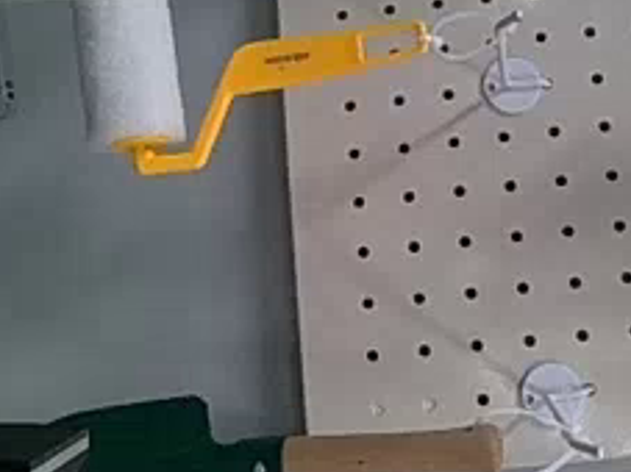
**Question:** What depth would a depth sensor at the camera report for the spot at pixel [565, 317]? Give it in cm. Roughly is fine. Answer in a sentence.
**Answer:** Along the camera's viewing axis, the spot at pixel [565, 317] is 32cm out.

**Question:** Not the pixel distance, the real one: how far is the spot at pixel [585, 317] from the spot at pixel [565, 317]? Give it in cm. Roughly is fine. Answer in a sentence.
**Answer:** The 3D distance between the spot at pixel [585, 317] and the spot at pixel [565, 317] comes to 1cm.

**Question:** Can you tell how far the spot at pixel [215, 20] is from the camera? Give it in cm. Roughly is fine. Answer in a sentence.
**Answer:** In this image, the depth of the spot at pixel [215, 20] is roughly 41cm.

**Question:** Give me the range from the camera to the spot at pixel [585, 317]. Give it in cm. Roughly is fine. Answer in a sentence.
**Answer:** The distance from the camera to the spot at pixel [585, 317] is 32cm.

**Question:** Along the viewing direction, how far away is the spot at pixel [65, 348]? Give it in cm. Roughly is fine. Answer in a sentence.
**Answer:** The spot at pixel [65, 348] sits 40cm from the camera.

